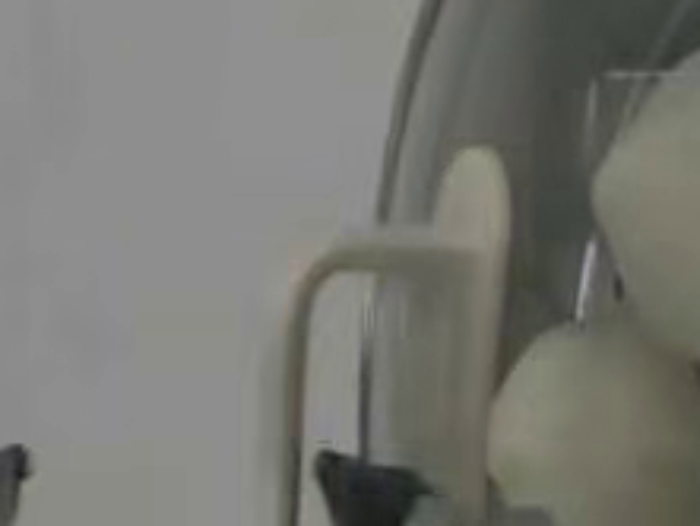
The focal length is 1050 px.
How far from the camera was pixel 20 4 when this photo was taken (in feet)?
1.653

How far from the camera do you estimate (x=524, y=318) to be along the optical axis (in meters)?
0.336

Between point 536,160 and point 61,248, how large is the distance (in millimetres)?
283

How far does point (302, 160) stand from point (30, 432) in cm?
19.6

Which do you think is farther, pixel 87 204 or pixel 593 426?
pixel 87 204

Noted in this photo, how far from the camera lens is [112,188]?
20.71 inches

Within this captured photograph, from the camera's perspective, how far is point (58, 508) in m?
0.517

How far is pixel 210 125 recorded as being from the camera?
526 mm

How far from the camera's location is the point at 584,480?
279 millimetres

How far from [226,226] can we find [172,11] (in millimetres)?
113

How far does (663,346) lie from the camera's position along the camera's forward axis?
0.292 m

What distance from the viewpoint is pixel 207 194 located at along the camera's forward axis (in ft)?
1.756

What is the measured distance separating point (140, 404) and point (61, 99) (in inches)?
6.33

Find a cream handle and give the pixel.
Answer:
(476, 315)

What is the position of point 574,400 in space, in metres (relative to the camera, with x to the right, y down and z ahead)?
(0.056, 0.035, 0.289)

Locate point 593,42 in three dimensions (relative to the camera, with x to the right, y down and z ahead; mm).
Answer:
(63, -59, 297)

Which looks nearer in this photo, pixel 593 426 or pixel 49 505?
pixel 593 426
